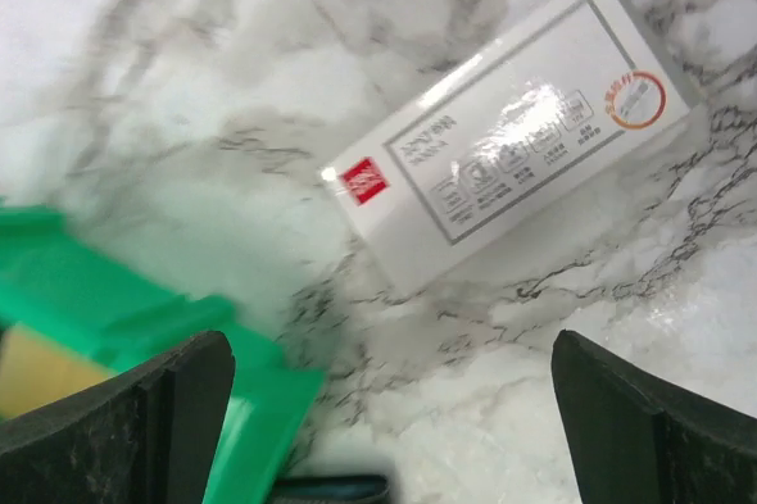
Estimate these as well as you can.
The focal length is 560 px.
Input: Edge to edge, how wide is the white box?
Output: The width across the white box works out to 5.4 cm.
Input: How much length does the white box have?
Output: At full length, the white box measures close to 11.4 cm.
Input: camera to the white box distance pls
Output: From where the picture was taken, the white box is about 18.2 cm away.
